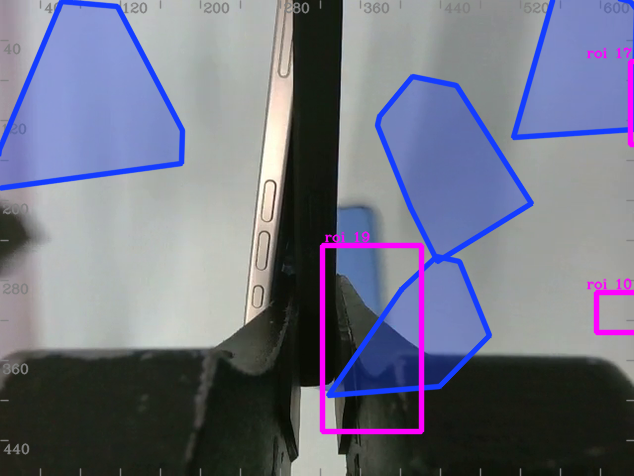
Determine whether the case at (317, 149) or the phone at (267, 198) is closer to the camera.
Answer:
The case.
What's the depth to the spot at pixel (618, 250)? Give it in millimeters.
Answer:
About 210 mm.
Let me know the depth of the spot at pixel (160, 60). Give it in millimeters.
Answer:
About 422 mm.
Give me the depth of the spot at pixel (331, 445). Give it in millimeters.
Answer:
About 330 mm.
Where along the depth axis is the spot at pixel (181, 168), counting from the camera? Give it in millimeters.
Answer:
About 415 mm.
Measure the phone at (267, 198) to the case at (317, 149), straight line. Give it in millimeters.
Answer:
About 29 mm.
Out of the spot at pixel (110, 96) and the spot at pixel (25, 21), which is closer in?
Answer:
The spot at pixel (110, 96).
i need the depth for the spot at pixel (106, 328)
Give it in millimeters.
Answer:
About 532 mm.
